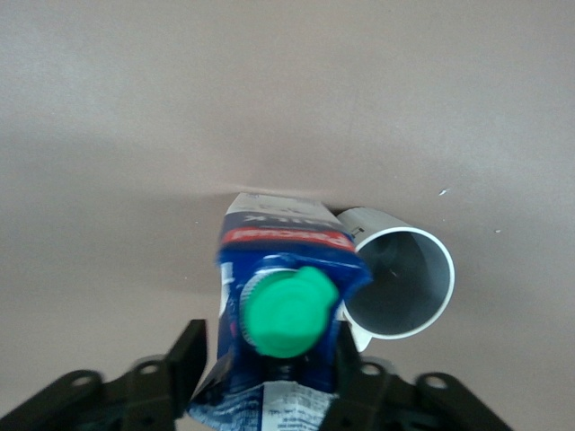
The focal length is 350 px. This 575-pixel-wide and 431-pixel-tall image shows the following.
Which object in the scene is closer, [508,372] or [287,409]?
[287,409]

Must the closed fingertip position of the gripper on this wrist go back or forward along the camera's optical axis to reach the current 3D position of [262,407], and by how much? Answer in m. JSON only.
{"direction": "back", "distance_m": 0.038}

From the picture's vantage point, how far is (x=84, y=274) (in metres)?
0.316

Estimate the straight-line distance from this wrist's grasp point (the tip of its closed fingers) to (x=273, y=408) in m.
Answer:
0.038

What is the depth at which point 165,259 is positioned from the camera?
319 millimetres

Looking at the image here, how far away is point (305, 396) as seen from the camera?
129 millimetres

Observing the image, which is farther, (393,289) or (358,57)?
(358,57)

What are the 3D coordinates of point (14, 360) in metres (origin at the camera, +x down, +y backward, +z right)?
(0.134, -0.327, -0.261)

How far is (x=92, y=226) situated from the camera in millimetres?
308

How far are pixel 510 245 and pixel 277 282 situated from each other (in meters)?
0.312

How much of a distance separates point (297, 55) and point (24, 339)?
36.0 centimetres

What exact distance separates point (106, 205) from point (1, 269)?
0.370ft

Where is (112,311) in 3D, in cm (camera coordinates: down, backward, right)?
(8.6, -32.5, -16.7)

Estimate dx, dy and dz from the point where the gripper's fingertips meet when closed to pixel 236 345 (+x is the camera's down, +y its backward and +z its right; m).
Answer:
(-0.016, 0.037, -0.009)

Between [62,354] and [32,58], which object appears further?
[62,354]

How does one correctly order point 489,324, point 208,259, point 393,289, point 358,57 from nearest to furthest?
point 393,289
point 358,57
point 208,259
point 489,324

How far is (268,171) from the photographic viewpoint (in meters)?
0.309

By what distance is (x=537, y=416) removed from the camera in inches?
15.20

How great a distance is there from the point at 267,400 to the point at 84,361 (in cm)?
28.9

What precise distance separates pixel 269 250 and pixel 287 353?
0.123 ft

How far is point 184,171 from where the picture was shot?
0.997 feet

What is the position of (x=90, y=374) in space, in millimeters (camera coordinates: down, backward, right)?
(50, -112, -65)

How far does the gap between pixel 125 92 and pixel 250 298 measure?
0.245 m

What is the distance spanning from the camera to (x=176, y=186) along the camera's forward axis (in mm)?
306

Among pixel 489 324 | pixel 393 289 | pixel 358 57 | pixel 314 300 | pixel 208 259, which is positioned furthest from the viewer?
pixel 489 324

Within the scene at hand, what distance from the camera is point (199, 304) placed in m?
0.330

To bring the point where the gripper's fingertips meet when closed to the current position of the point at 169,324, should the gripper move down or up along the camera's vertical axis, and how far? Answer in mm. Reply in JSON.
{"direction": "down", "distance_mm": 38}
